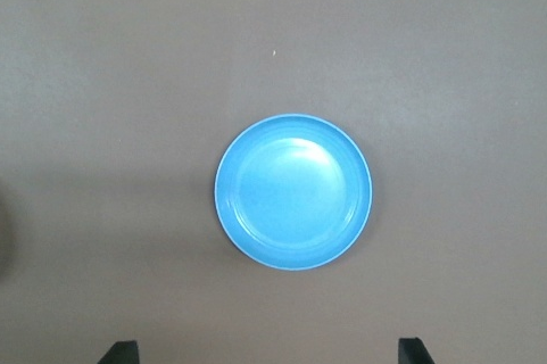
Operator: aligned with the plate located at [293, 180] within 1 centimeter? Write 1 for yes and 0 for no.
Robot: 0
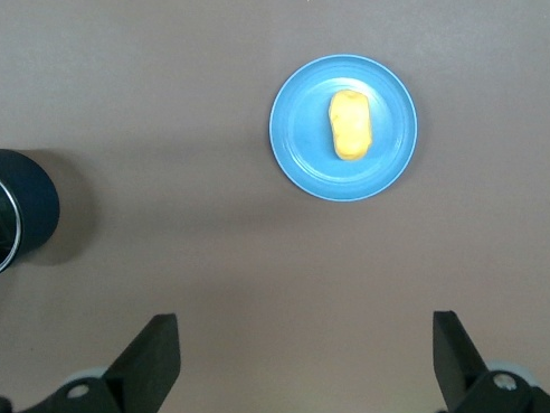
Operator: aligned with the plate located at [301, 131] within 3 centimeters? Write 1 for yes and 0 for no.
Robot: 0
